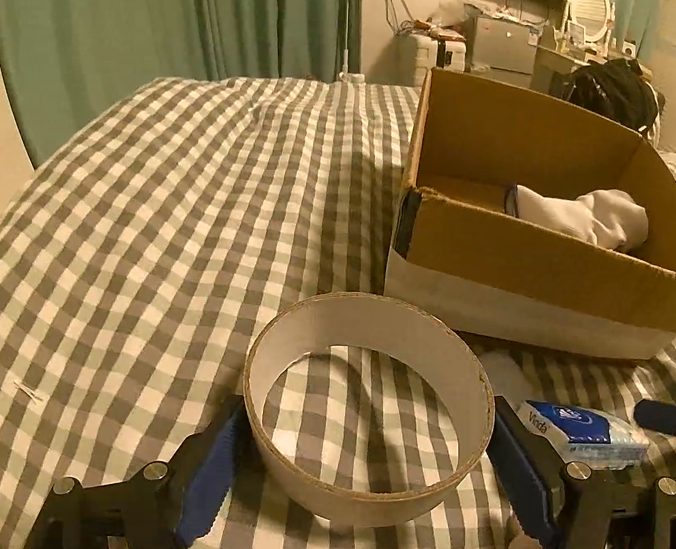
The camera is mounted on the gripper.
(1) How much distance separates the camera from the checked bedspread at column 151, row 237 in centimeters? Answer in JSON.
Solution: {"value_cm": 16.8}
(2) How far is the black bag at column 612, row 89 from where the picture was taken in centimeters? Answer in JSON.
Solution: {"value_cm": 84.5}
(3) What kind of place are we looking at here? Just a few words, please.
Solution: On a bed in a bedroom
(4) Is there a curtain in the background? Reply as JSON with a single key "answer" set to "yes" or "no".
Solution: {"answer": "yes"}
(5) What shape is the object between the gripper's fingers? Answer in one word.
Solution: Ring
